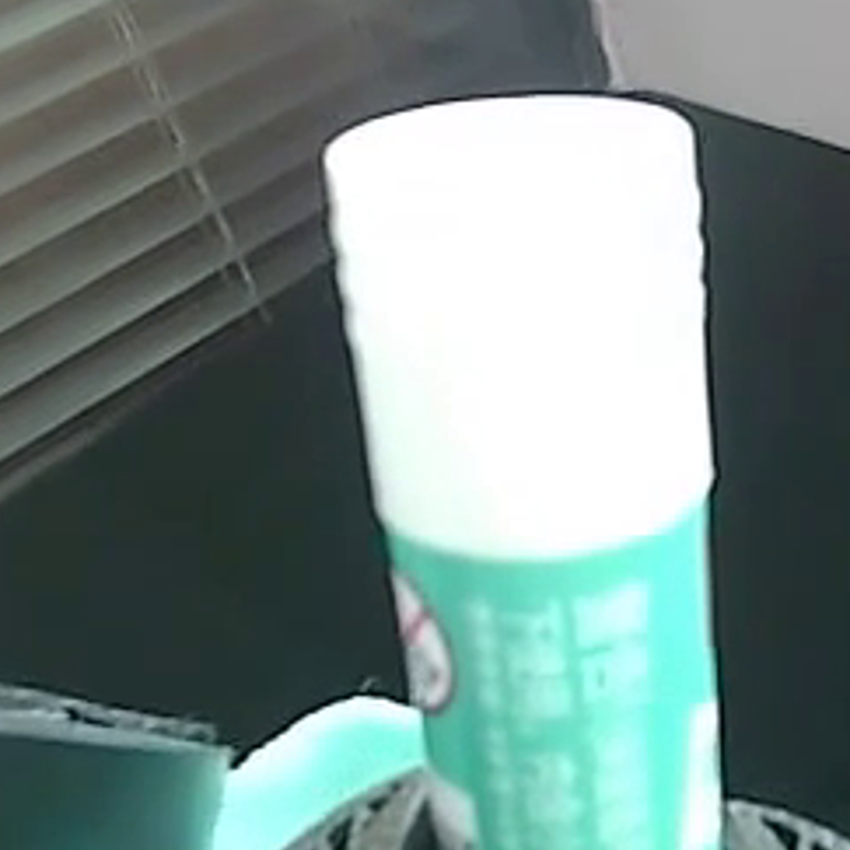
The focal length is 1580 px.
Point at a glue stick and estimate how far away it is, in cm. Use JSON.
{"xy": [519, 232], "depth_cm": 8.9}
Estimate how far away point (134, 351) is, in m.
0.722
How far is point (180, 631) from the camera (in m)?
0.487
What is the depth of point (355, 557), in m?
0.489
